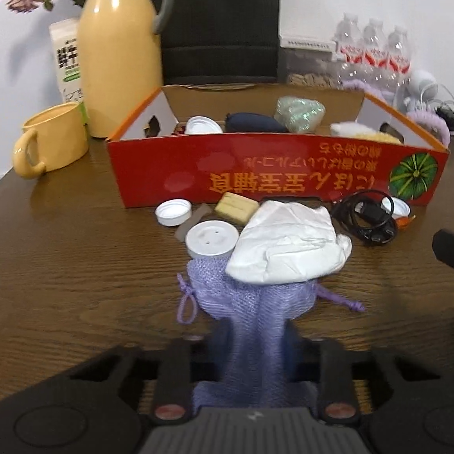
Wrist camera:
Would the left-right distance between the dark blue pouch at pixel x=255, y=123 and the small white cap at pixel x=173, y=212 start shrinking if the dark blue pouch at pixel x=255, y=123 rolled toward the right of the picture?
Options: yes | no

no

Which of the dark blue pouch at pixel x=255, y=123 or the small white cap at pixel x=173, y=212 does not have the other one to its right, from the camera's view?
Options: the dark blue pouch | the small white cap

the dark blue pouch

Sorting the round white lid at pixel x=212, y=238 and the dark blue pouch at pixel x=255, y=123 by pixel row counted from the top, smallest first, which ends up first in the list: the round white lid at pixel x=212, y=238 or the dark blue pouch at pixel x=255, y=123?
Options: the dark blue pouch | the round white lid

the dark blue pouch

